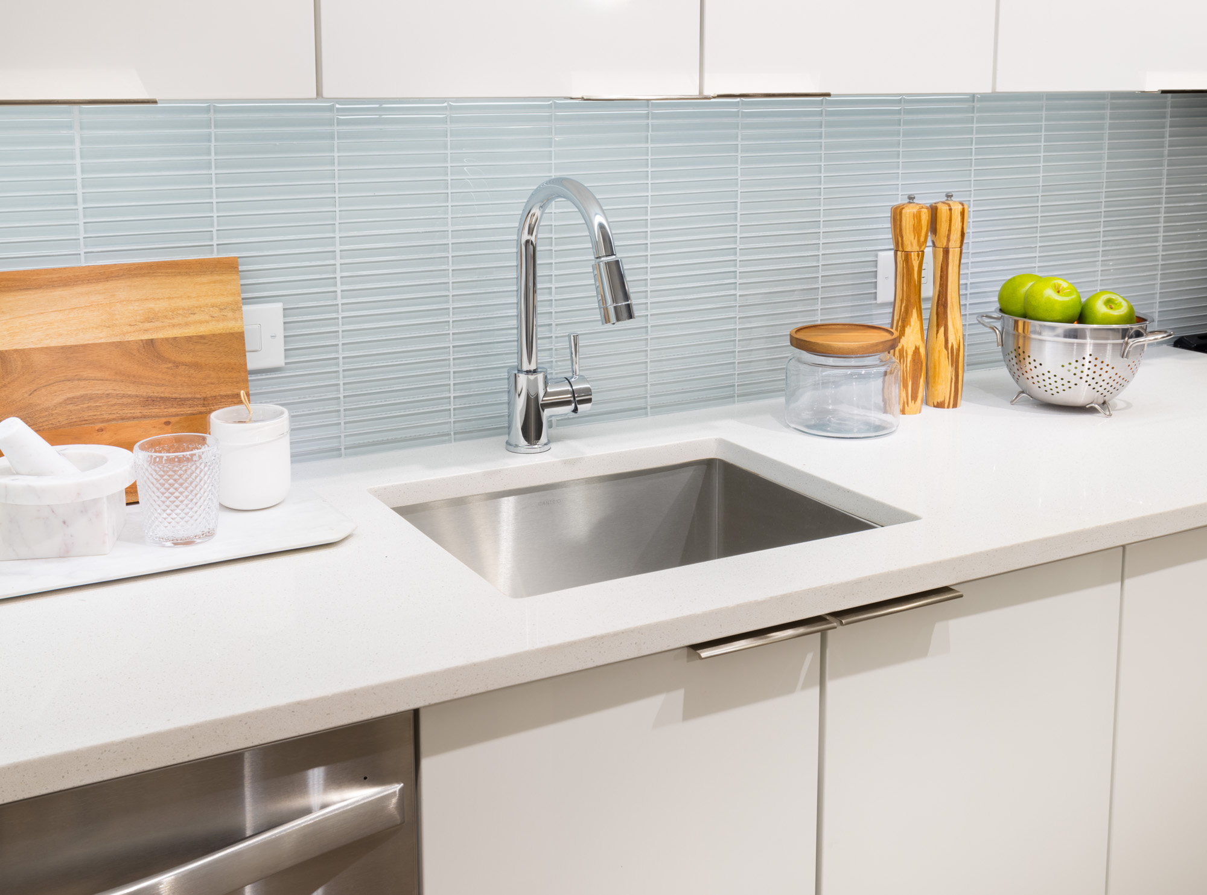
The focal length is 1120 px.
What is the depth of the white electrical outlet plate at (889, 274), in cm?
191.2
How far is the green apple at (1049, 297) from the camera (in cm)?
173.1
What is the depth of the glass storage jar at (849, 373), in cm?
166.8
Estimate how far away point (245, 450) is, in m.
1.298
